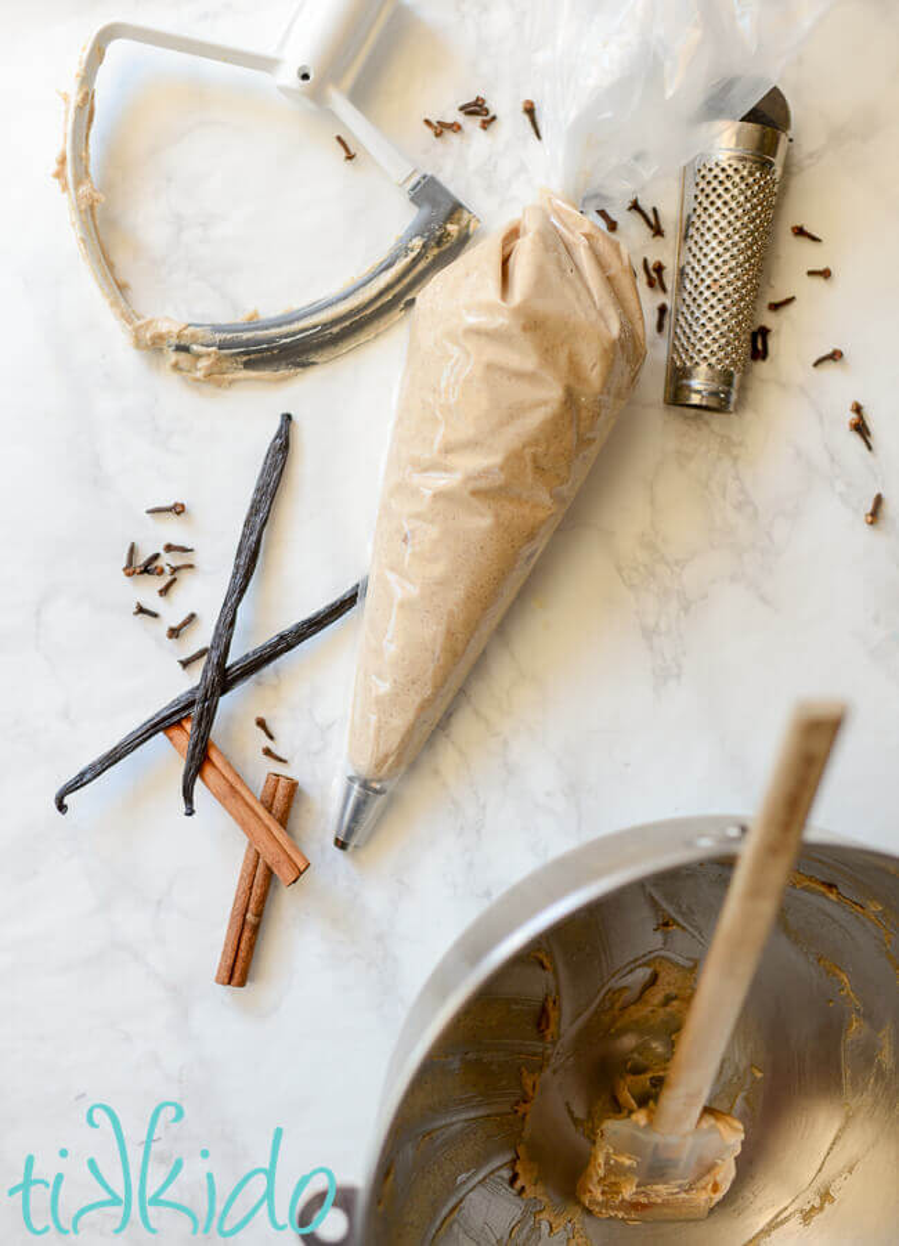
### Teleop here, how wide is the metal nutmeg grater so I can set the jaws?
About 0.032 metres

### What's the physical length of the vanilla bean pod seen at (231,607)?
About 0.164 metres

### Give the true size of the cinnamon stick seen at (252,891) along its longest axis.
About 0.087 metres

